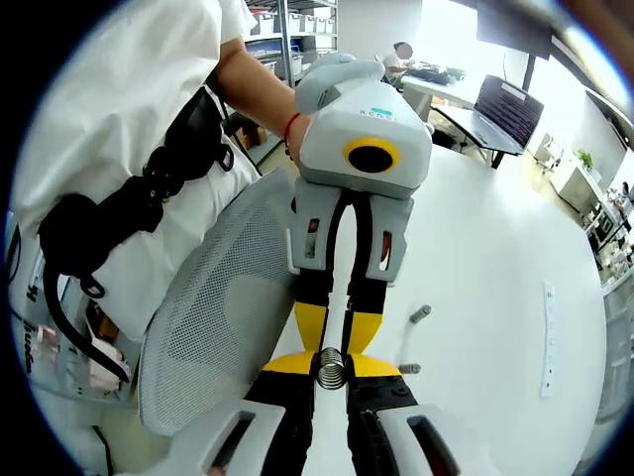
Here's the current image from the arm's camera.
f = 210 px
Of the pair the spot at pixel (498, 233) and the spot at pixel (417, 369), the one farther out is the spot at pixel (498, 233).
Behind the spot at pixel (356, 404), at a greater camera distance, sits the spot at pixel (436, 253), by 31.0 centimetres.
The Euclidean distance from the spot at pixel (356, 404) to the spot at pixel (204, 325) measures 25.2 centimetres.
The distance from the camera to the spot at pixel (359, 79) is 8.5 centimetres.
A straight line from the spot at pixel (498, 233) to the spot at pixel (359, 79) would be 51.9 centimetres long.
